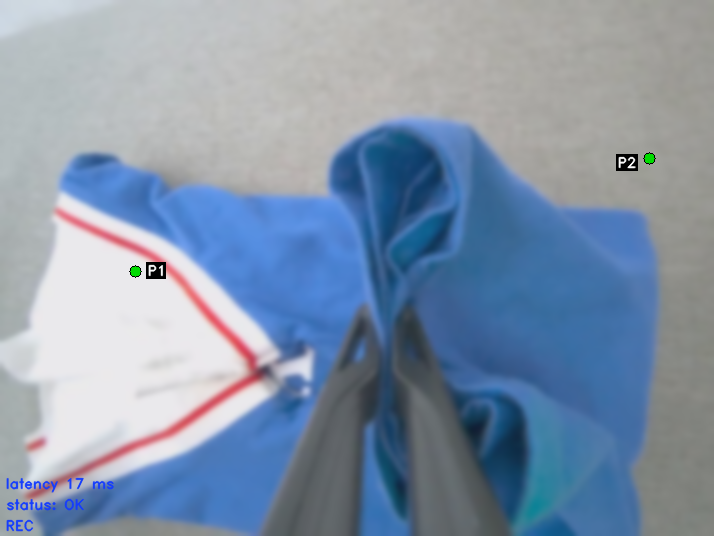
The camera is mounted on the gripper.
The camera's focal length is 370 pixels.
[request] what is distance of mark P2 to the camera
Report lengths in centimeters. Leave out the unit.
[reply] 16.7
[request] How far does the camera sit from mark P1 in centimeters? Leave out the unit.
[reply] 21.4
